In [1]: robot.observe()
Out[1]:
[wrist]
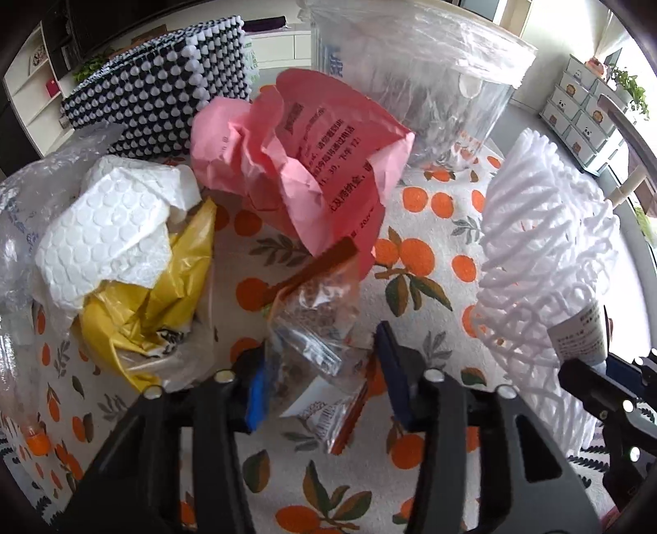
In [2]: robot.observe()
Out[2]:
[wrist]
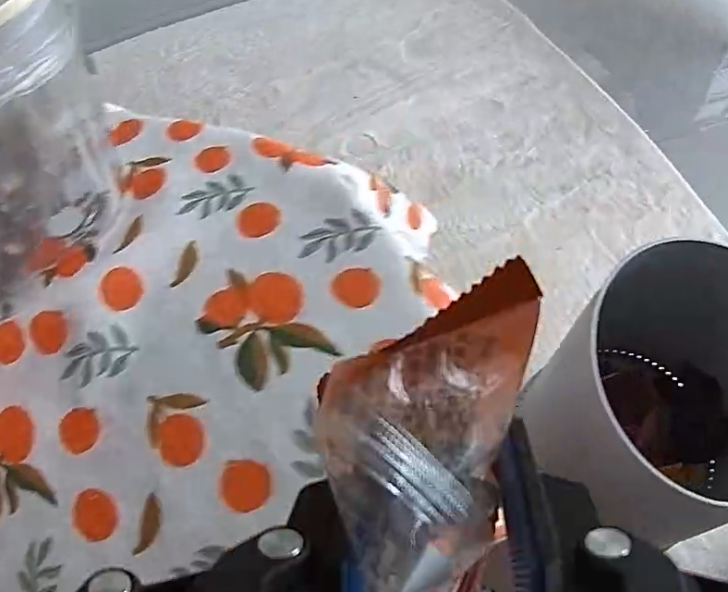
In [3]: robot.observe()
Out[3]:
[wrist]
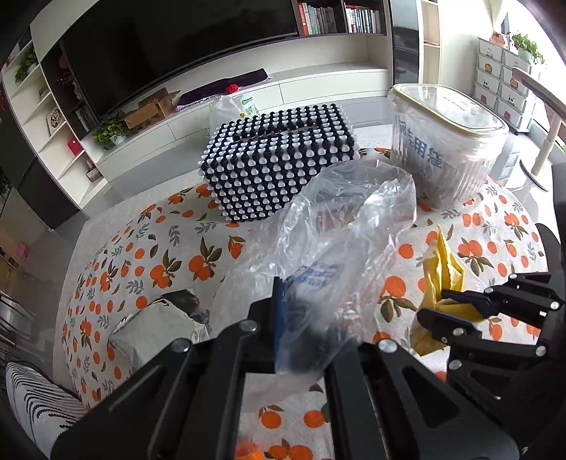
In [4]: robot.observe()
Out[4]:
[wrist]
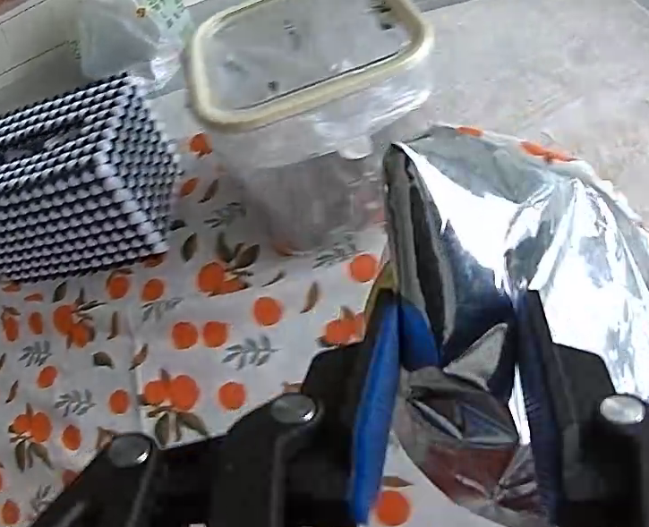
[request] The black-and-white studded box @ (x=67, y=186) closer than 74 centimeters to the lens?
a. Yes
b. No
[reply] a
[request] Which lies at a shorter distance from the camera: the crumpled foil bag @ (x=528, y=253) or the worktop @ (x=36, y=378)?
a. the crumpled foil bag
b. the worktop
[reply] a
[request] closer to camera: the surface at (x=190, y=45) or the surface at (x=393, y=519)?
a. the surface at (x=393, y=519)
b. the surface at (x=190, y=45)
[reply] a
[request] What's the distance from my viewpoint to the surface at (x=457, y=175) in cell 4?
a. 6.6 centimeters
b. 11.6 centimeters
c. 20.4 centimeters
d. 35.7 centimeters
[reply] b
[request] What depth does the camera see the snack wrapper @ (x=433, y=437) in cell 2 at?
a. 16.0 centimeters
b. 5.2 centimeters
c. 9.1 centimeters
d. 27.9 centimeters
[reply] c
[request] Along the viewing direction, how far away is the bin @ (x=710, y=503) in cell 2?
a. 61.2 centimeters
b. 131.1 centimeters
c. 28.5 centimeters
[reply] c
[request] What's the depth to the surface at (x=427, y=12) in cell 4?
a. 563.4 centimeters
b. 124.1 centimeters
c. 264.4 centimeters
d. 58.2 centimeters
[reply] b
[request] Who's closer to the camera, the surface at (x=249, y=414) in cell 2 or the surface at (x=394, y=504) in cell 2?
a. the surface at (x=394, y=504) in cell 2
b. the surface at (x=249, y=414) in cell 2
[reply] a
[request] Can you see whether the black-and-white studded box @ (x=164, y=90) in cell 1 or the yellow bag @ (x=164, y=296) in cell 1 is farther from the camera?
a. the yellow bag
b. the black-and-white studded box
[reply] b
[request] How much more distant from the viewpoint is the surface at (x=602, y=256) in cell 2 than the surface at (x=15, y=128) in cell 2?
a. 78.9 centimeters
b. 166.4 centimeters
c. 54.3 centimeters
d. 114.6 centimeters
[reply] c
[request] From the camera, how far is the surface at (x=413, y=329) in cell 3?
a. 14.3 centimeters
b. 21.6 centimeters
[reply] a
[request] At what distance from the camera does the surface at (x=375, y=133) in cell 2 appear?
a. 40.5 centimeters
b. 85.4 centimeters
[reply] b
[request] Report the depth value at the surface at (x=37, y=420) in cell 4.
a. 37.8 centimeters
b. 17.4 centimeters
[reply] a
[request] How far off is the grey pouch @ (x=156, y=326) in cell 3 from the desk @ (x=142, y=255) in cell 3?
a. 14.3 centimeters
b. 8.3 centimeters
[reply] a
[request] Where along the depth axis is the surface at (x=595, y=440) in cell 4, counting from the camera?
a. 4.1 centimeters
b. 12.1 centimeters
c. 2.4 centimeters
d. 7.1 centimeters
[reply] d
